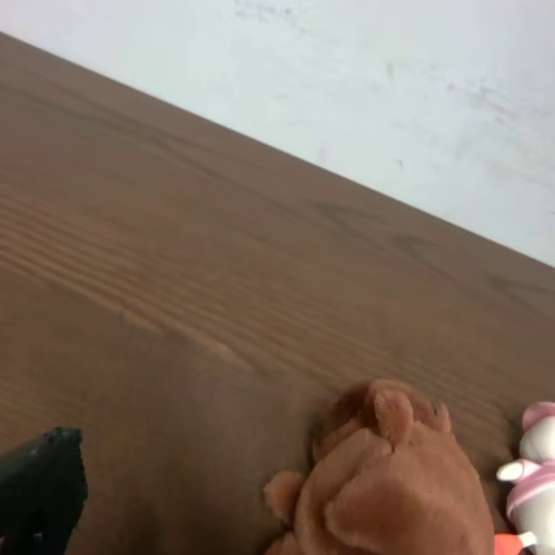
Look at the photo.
Q: What is the two-direction offset between the gripper axis and the plush at 386,500?
1. left: 2.6 centimeters, then down: 7.9 centimeters
2. right: 2.6 centimeters, then down: 7.9 centimeters
3. right: 2.6 centimeters, then up: 7.9 centimeters
4. left: 2.6 centimeters, then up: 7.9 centimeters
A: 2. right: 2.6 centimeters, then down: 7.9 centimeters
Q: Ignoring left-right and up-down, how far ahead of the fingers along the gripper's axis is the plush at 386,500?
1. 16.0 centimeters
2. 11.3 centimeters
3. 8.0 centimeters
4. 5.6 centimeters
A: 4. 5.6 centimeters
